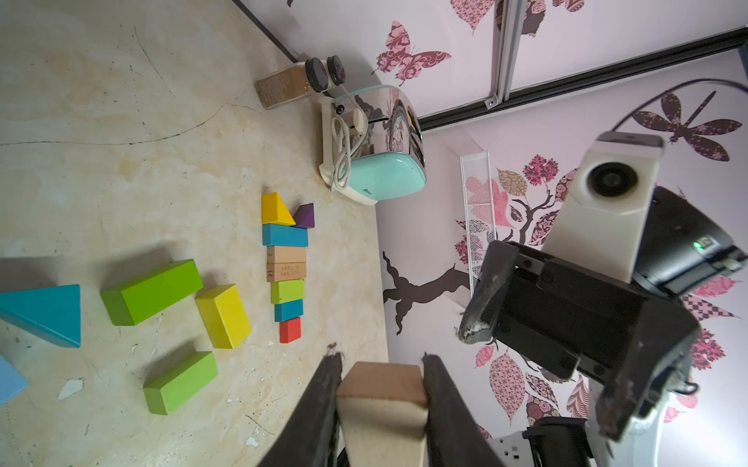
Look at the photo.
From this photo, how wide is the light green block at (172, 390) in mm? about 31 mm
